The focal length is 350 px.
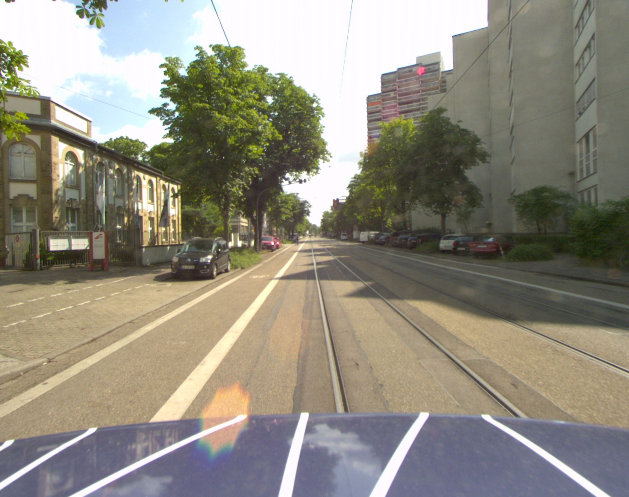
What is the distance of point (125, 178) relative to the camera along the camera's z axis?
2771 cm

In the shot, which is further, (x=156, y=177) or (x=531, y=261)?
(x=156, y=177)

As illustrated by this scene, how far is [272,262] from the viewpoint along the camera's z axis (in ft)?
77.1

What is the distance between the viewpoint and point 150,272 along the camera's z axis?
16.3 m

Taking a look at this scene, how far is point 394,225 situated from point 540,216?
51912 millimetres

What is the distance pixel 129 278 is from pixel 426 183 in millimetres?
22300

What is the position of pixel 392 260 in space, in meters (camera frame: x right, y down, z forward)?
(4.60, 0.70, 21.02)

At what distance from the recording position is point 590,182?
78.1 feet

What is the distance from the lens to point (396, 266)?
1737cm

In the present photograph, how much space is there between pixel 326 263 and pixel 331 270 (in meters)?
3.80

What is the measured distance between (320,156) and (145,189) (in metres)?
16.4

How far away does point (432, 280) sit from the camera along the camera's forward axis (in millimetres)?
12243

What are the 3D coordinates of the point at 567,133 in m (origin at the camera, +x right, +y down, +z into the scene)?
(19.83, -9.09, 28.04)

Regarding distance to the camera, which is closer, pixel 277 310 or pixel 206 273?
pixel 277 310

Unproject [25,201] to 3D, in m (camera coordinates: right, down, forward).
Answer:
(-15.86, -2.61, 18.94)

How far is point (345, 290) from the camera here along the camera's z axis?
1063cm

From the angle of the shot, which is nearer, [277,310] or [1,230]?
[277,310]

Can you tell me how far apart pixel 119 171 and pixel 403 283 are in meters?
25.0

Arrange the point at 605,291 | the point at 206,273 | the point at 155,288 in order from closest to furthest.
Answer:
1. the point at 605,291
2. the point at 155,288
3. the point at 206,273

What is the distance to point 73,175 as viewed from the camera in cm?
2183

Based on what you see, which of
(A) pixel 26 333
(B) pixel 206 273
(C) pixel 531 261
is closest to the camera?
(A) pixel 26 333

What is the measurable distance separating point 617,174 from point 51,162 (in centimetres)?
3283

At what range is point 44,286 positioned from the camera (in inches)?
471
